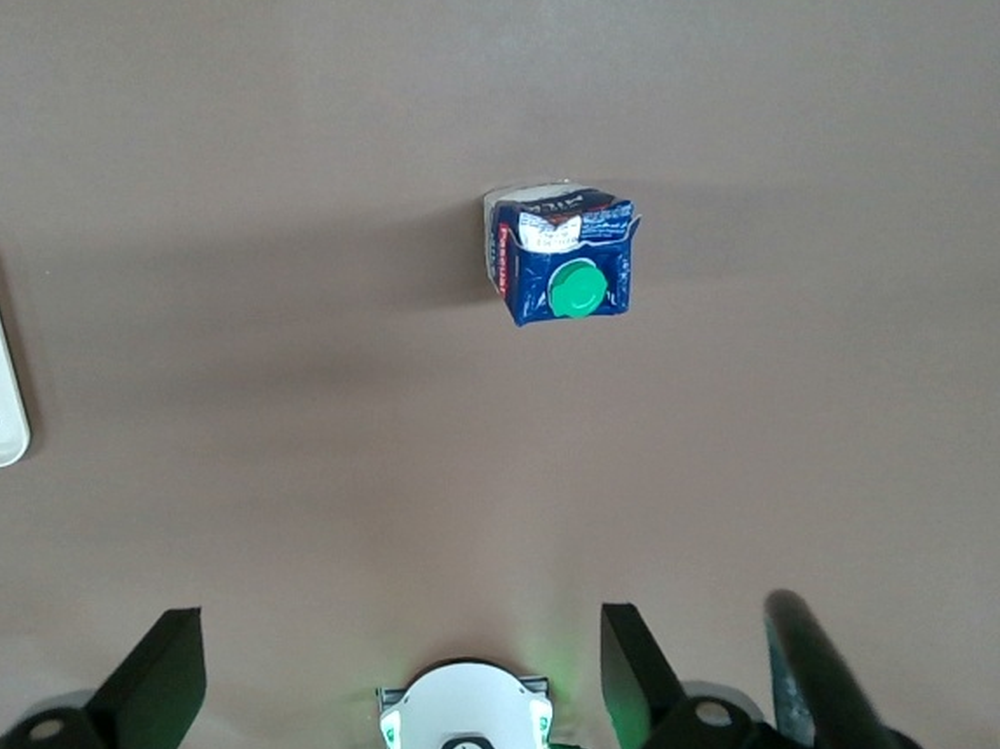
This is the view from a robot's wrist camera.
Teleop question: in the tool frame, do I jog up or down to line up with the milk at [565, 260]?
up
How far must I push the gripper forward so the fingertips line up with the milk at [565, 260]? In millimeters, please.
220 millimetres
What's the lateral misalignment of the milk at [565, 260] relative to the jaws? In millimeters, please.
78 millimetres right
